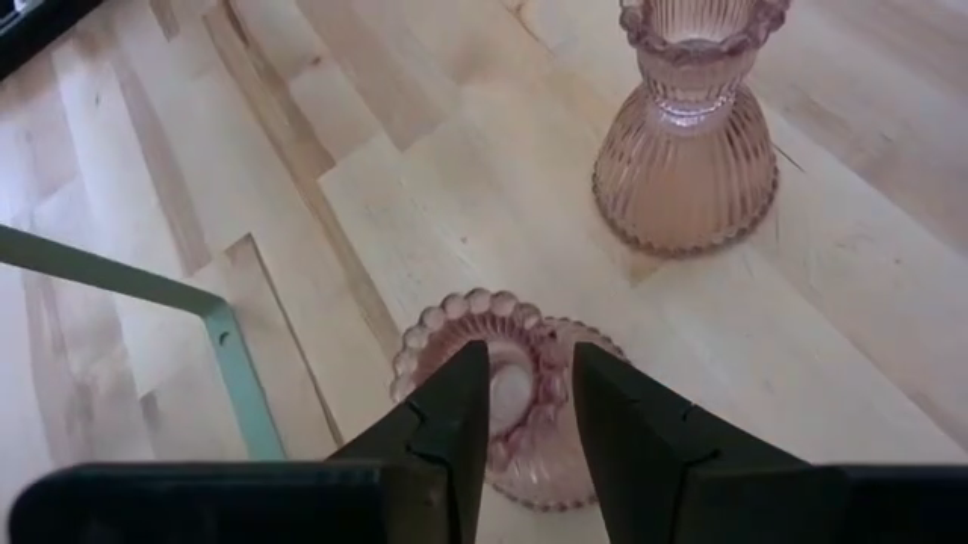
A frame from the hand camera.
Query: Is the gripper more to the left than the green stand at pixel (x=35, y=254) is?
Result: No.
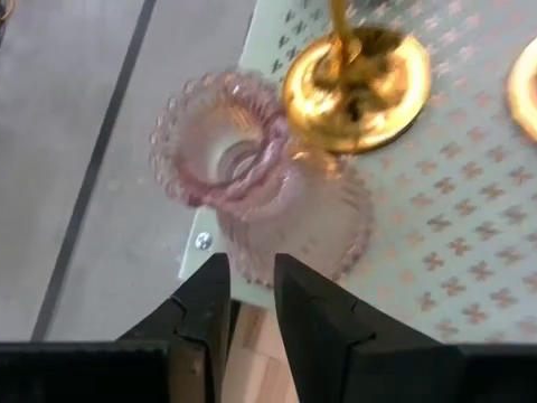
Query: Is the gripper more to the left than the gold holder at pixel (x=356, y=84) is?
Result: Yes.
